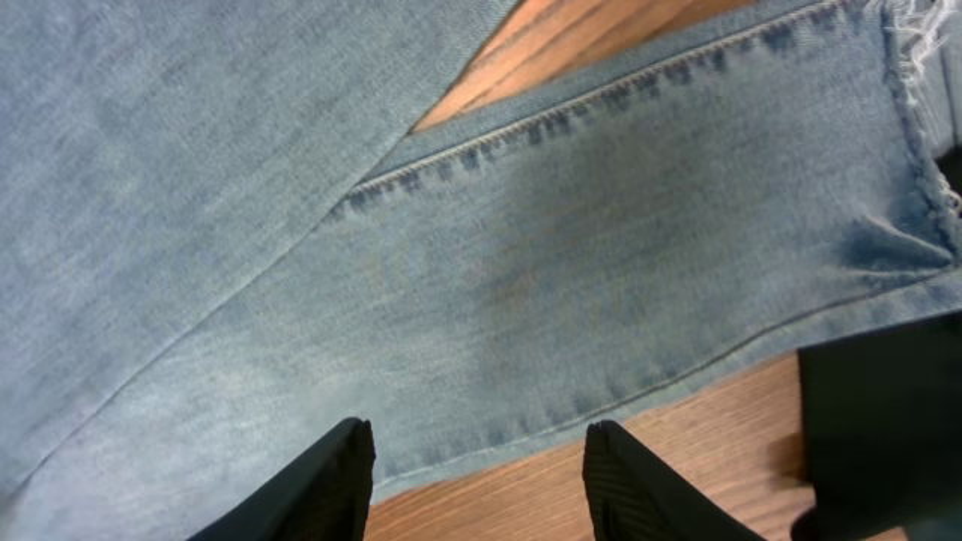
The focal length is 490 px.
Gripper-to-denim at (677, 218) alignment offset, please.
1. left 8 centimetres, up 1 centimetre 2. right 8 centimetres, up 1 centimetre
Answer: 2.
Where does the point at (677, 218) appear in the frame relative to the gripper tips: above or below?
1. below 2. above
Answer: 2.
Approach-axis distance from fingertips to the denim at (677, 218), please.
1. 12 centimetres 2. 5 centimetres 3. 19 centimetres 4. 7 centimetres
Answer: 1.
